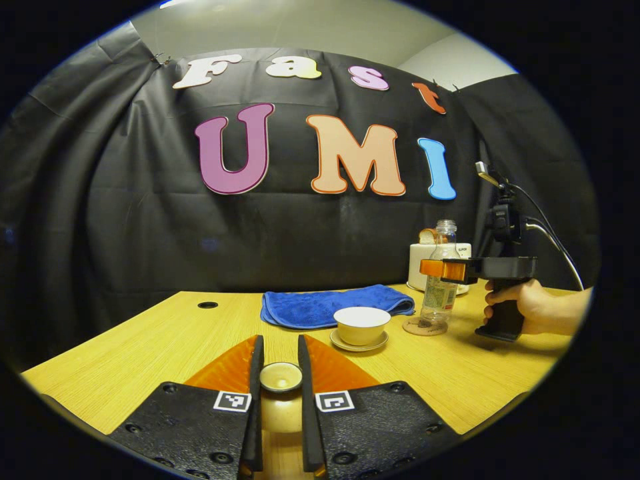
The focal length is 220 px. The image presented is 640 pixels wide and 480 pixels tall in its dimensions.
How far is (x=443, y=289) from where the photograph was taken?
1.016 feet

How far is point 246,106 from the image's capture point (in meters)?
0.578

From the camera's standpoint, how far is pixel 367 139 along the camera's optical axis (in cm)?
66.1

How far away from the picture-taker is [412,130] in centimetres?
71.6

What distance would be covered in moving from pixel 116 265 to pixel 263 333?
57.8cm

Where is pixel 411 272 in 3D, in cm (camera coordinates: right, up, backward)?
(31.6, -12.1, -67.8)

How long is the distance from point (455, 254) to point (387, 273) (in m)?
0.391

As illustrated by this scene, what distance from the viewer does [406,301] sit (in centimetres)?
42.3

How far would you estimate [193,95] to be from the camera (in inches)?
20.97

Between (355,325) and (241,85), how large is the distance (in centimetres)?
93.2

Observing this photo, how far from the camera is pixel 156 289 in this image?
0.517 m

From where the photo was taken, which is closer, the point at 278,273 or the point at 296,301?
the point at 296,301

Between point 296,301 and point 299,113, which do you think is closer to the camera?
point 296,301

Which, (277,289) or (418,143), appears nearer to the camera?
(277,289)

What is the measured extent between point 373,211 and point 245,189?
0.401m

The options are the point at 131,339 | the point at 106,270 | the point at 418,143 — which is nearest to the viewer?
the point at 131,339

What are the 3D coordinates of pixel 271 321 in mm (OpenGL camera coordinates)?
(-89, -182, -380)

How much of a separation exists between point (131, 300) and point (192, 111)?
80.1cm

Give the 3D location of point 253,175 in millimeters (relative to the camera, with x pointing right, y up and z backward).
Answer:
(-182, 212, -558)

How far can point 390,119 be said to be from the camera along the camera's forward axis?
0.695 metres

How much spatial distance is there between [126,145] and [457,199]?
52.18 inches

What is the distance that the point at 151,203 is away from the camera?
0.515 meters

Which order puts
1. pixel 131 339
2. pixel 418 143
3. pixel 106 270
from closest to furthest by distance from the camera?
pixel 131 339, pixel 106 270, pixel 418 143
